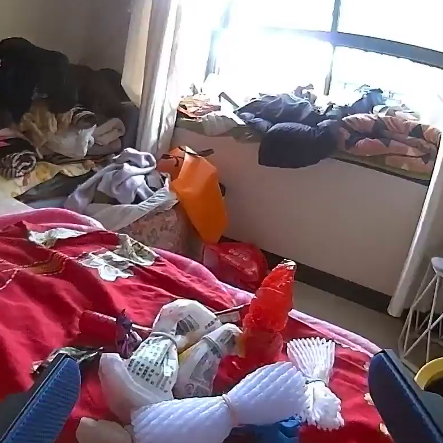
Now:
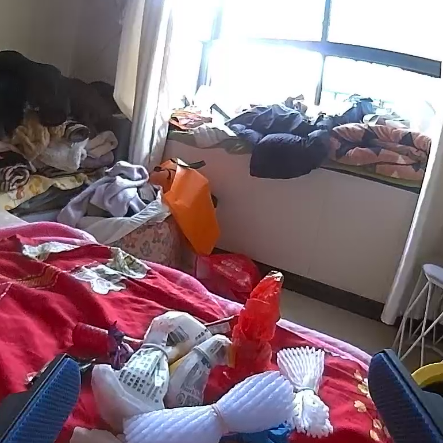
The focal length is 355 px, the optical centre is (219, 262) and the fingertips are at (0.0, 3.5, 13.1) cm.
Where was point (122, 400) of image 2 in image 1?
[131, 390]
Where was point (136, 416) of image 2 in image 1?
[144, 407]
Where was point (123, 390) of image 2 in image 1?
[132, 379]
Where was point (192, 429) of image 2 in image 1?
[202, 421]
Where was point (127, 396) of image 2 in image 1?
[136, 386]
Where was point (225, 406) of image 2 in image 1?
[236, 397]
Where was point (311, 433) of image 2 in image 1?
[322, 426]
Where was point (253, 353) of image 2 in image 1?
[265, 343]
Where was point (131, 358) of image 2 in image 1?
[140, 347]
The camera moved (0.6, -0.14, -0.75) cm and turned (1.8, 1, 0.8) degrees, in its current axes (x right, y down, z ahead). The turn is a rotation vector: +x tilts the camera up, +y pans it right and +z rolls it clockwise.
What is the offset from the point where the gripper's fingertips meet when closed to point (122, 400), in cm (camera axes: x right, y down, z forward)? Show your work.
Match in image 1: (131, 390)
Lens distortion: too large to triangulate
Depth by eye ≈ 27.8 cm
Right of the camera ≈ -8.2 cm
Down from the camera ≈ 11.7 cm
Offset = (right, down, depth) - fingertips = (-8.2, 11.7, 27.8) - (0.0, 3.5, 13.1) = (-8.2, 8.2, 14.7) cm
Between the fingers? no
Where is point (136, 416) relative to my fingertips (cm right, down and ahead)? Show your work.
Match in image 1: (144, 407)
Lens distortion: too large to triangulate
Depth by eye ≈ 27.2 cm
Right of the camera ≈ -7.0 cm
Down from the camera ≈ 13.0 cm
Offset = (right, down, depth) - fingertips = (-7.0, 13.0, 27.2) - (0.0, 3.5, 13.1) = (-7.0, 9.5, 14.1) cm
Between the fingers? no
